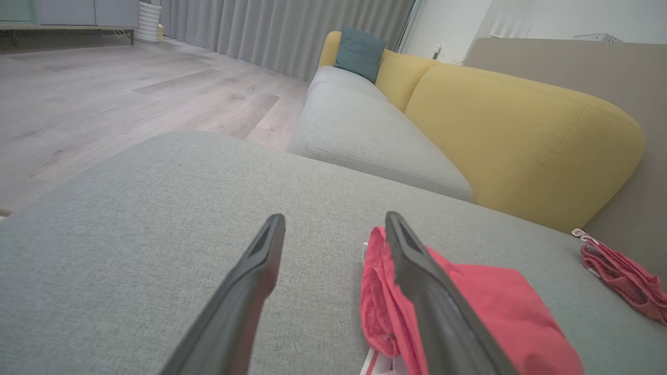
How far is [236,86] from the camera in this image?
2.221 meters

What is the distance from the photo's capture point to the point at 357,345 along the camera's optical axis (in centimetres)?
20.9

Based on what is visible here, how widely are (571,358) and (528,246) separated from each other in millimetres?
262

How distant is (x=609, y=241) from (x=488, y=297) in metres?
0.767

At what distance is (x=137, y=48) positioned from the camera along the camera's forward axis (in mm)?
2297

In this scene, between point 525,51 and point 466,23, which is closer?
point 525,51

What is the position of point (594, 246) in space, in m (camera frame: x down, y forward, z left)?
(0.084, 0.427, -0.460)

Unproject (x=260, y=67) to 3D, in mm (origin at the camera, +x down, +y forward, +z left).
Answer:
(-1752, 3357, 971)

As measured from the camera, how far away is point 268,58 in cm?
339.8

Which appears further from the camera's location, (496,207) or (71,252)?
(496,207)

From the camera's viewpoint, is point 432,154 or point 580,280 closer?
point 580,280

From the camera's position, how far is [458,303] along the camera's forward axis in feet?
0.213

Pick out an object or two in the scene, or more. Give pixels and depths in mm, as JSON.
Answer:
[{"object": "teal pillow", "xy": [360, 52], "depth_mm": 2530}]

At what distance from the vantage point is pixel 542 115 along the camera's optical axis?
0.661 metres

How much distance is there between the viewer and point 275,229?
9.5 cm

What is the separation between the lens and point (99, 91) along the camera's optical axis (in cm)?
130.4

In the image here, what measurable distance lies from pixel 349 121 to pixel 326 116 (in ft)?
0.256

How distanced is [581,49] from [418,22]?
241.3 centimetres
